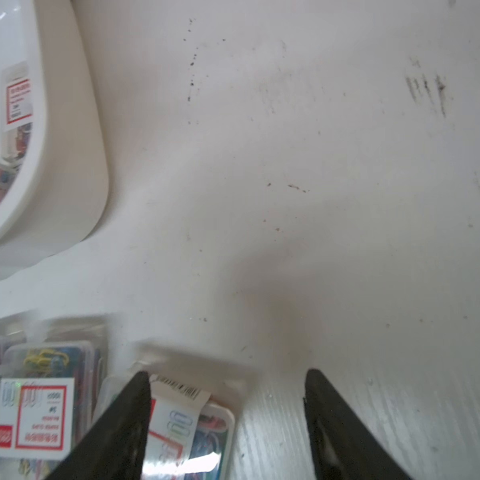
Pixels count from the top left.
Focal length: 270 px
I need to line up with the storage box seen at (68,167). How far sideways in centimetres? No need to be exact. Left: 8 cm.
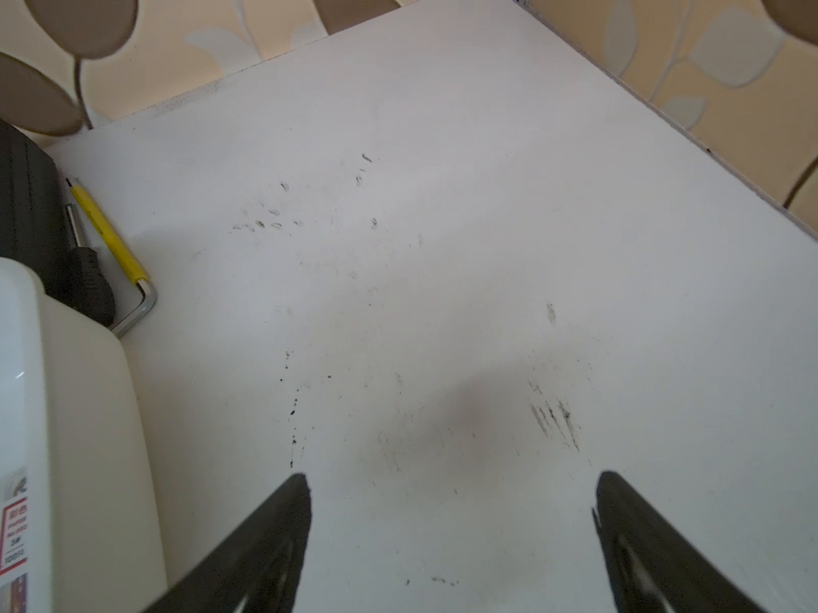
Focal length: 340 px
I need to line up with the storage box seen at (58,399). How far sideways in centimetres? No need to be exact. Left: 17 cm.
